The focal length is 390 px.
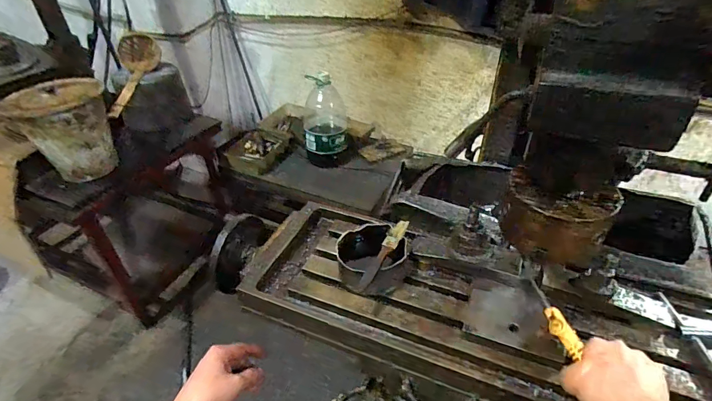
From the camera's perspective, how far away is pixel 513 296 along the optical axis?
1.887 feet

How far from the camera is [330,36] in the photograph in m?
1.827

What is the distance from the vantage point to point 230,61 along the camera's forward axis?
2.059 meters

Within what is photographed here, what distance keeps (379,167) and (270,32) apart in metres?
0.935

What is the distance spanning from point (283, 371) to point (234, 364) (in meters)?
0.901

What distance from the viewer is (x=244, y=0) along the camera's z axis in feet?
6.252

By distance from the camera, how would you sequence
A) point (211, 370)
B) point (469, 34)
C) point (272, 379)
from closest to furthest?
point (211, 370) → point (272, 379) → point (469, 34)

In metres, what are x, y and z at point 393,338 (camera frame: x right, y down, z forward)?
(0.054, 0.198, 0.565)

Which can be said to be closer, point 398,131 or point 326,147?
point 326,147

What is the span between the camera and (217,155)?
1702 millimetres

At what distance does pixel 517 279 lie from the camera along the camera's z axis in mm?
588

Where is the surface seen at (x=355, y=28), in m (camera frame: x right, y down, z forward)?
(-0.004, -0.754, 1.733)

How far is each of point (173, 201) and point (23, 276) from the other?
0.659 m

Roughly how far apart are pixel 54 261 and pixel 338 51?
152.3cm

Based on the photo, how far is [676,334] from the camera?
20.93 inches

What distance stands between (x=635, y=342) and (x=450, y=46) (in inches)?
52.81

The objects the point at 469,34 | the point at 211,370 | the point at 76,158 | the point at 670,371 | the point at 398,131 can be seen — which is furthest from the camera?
the point at 398,131

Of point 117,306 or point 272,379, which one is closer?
point 272,379

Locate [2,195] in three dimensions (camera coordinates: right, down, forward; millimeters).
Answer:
(-1211, -17, 1349)

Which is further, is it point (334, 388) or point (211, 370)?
point (334, 388)

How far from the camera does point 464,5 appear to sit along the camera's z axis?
147.8cm

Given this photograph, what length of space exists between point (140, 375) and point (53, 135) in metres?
0.940

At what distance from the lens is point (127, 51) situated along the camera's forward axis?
151.1 cm
